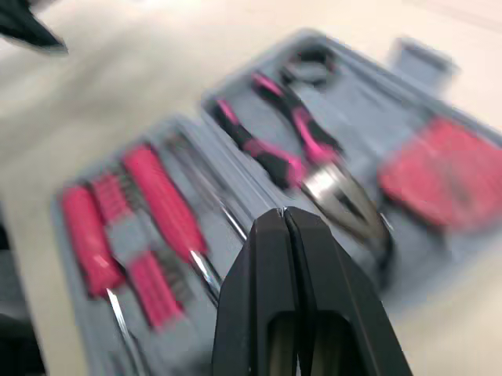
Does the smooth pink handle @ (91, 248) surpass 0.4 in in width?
Yes.
